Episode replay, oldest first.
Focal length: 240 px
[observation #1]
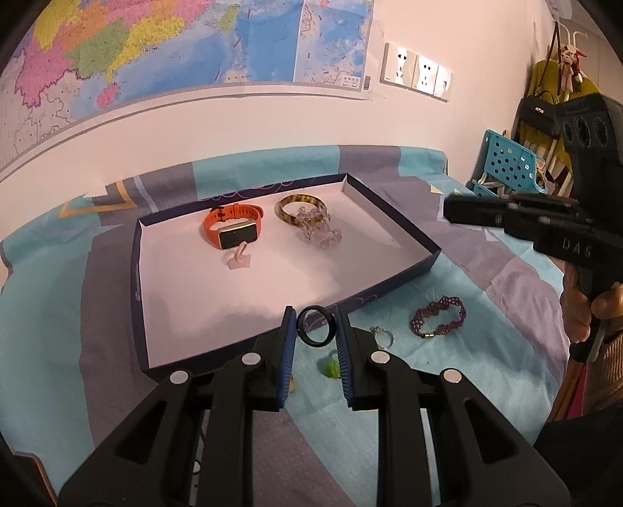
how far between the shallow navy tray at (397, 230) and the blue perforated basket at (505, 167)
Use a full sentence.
The distance from the shallow navy tray at (397, 230) to the blue perforated basket at (505, 167) is 73.0 centimeters.
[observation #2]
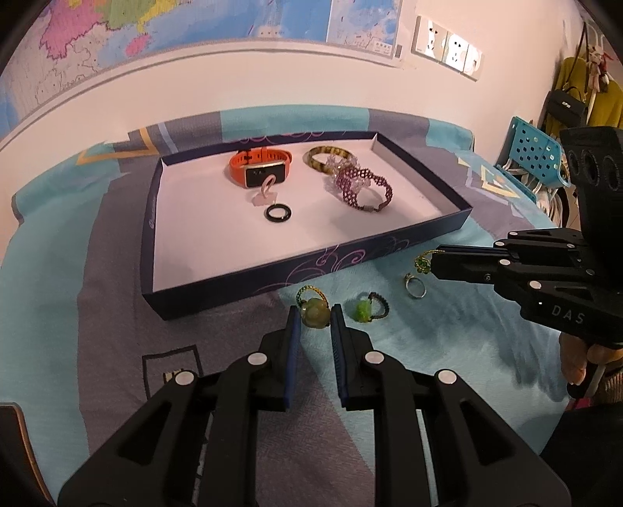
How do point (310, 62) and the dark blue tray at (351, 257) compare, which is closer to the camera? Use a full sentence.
Between point (310, 62) and the dark blue tray at (351, 257), the lens is nearest to the dark blue tray at (351, 257).
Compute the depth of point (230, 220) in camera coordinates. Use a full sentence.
From where the picture was taken, point (230, 220) is about 19.8 centimeters away.
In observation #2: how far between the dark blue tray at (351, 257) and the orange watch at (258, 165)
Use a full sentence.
From the dark blue tray at (351, 257) to the orange watch at (258, 165) it is 12.7 centimeters.
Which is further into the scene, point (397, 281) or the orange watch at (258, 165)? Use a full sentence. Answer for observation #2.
Of the pair point (397, 281) and the orange watch at (258, 165), the one farther out is the orange watch at (258, 165).
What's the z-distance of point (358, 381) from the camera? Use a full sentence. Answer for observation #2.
Point (358, 381) sits 7.1 centimeters from the camera.
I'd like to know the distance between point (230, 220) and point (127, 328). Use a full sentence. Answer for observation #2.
distance from point (230, 220) to point (127, 328) is roughly 12.3 centimeters
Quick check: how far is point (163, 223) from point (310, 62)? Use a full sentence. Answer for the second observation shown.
Point (163, 223) and point (310, 62) are 31.1 centimeters apart.
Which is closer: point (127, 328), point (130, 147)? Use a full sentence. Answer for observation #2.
Between point (130, 147) and point (127, 328), the nearer to the camera turns out to be point (127, 328).
